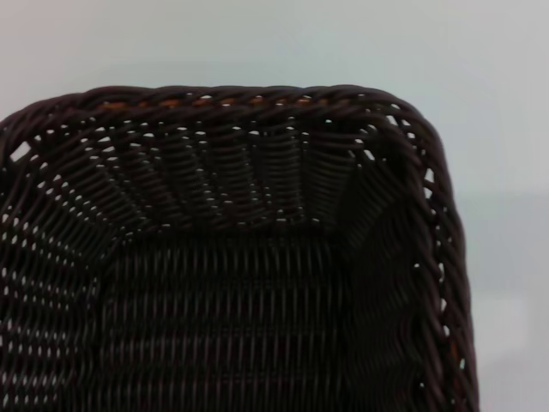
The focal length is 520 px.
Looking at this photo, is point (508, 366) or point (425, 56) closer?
point (508, 366)

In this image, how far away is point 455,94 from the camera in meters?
0.325

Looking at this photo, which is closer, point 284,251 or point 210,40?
point 284,251

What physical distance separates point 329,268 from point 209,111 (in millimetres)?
113

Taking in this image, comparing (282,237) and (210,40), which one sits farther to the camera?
(210,40)

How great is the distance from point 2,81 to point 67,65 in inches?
1.89

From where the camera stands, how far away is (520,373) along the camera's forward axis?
0.263m

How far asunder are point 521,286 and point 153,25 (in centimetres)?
29.6

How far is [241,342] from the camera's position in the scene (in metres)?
0.277

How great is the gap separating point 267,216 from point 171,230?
0.056 metres

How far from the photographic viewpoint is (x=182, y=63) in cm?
35.8

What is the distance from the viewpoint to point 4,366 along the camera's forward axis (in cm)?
24.1

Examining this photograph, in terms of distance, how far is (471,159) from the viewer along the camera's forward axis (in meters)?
0.308

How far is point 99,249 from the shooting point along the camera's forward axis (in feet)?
0.947

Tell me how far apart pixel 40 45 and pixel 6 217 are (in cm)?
20.0

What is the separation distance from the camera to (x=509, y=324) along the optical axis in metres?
0.273

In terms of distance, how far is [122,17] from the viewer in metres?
0.383

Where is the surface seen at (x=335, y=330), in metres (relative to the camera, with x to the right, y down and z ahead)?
(0.029, 0.065, 0.273)

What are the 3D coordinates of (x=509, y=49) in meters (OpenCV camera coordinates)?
(0.145, -0.100, 0.334)

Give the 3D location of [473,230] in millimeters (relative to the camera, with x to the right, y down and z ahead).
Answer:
(108, 13, 294)

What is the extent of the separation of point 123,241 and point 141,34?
16.2 centimetres
